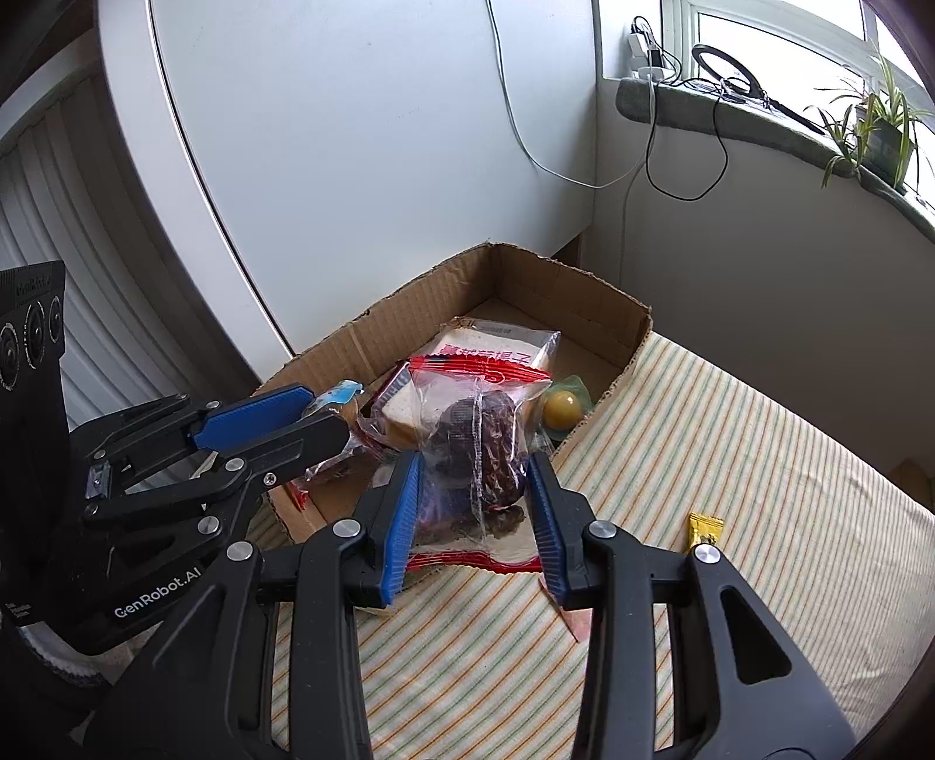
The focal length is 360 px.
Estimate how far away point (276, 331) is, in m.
0.29
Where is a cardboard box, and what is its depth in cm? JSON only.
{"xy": [495, 280], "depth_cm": 33.4}
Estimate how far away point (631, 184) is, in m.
0.55
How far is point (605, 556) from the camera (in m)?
0.07
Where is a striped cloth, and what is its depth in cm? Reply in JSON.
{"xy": [475, 669], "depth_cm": 14.9}
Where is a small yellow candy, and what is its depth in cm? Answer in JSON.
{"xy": [563, 413], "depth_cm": 23.1}
